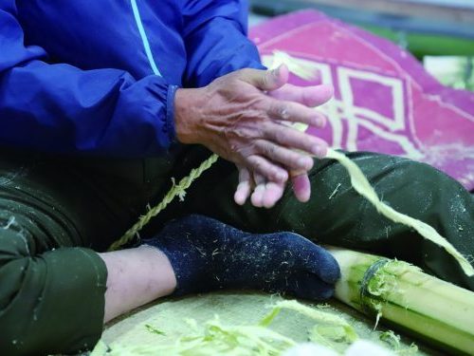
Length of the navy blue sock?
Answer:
24 centimeters
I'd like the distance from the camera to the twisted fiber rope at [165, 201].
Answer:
126 centimeters
